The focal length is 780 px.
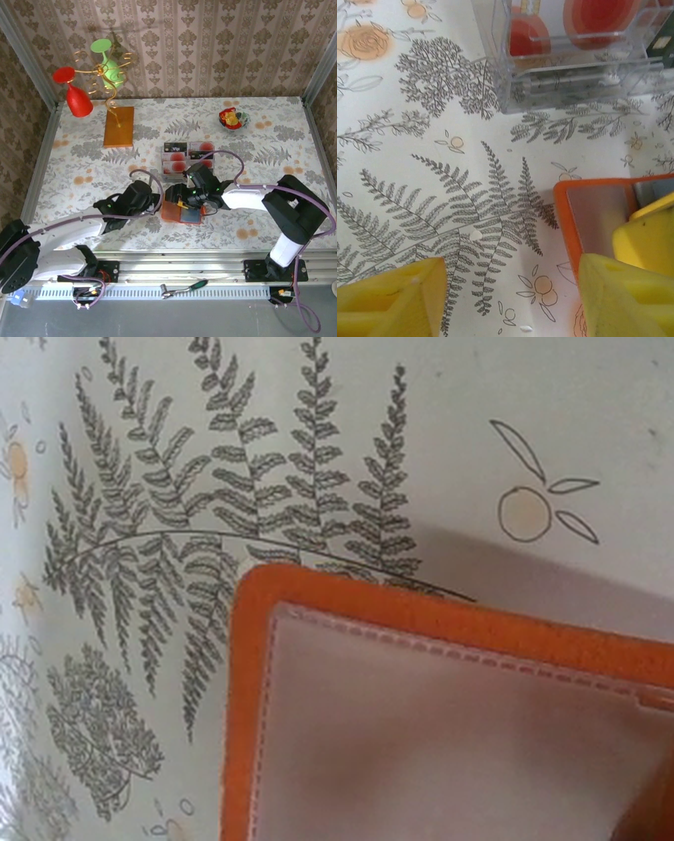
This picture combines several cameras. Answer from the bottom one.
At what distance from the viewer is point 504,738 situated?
0.094m

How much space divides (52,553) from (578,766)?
18.3 centimetres

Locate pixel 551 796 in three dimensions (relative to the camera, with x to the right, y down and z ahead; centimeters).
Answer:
(2.6, 2.5, 9.3)

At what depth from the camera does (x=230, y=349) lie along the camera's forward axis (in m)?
0.149

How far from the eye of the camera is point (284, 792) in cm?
11.4

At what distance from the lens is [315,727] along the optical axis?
10.8cm

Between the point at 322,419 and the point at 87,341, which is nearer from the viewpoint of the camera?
the point at 322,419

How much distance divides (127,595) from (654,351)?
146 mm

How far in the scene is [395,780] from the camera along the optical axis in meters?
0.103

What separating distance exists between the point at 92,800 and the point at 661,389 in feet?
0.711

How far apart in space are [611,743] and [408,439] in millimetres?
56

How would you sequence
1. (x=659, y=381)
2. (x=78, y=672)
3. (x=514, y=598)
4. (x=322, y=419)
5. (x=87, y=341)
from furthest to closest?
(x=78, y=672), (x=87, y=341), (x=322, y=419), (x=514, y=598), (x=659, y=381)

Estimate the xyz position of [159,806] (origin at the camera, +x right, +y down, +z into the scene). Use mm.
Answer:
(-48, 60, 212)

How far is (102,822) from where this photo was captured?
0.245 metres

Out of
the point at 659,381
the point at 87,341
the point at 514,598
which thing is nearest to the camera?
the point at 659,381

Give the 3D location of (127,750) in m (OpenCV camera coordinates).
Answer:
(-0.059, 0.046, 0.220)

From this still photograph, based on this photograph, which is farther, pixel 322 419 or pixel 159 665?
pixel 159 665

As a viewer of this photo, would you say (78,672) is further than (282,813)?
Yes

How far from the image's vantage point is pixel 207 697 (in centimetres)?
18.2

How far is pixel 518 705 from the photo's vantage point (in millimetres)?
92

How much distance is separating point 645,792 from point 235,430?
0.334 ft

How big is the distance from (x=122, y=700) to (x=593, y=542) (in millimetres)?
154

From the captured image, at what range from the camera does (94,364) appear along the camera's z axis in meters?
0.190
